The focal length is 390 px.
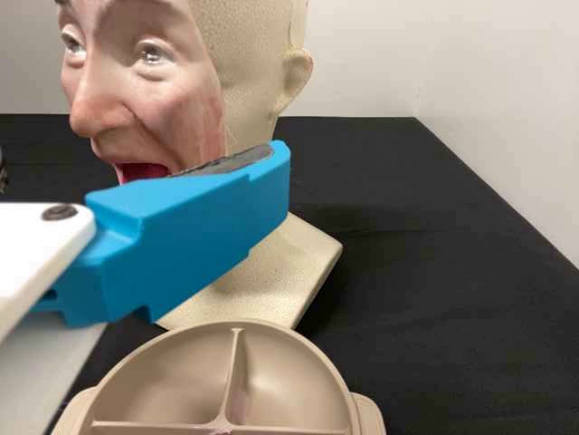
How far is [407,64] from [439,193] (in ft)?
1.70

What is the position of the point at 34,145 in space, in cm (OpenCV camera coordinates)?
(-56.4, -16.2, 88.6)

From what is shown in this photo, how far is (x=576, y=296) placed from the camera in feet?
1.42

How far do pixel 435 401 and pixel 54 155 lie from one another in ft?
2.75

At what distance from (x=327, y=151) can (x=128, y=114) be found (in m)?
0.63

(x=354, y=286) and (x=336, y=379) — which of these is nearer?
(x=336, y=379)

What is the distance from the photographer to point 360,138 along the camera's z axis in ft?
3.00

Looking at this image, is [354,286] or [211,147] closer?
[211,147]

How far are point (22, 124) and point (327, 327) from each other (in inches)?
39.80

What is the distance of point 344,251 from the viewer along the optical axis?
509mm

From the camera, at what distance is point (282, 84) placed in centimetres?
31.0

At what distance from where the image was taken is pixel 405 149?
846 mm

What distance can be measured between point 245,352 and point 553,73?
0.55 m

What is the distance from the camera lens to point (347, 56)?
1028 mm

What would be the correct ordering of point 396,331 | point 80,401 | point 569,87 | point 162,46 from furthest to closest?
point 569,87, point 396,331, point 80,401, point 162,46

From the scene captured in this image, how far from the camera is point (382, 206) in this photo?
2.023ft

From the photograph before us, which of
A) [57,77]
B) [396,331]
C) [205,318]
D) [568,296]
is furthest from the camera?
[57,77]

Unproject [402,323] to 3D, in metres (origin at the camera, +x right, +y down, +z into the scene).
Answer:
(0.114, 0.106, 0.400)

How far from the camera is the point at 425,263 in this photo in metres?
0.49

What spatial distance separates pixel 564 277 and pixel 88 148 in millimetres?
889

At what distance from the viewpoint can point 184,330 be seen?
0.32m

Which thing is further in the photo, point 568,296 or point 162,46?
point 568,296

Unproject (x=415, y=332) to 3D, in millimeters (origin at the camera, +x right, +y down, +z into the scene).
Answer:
(124, 112, 391)
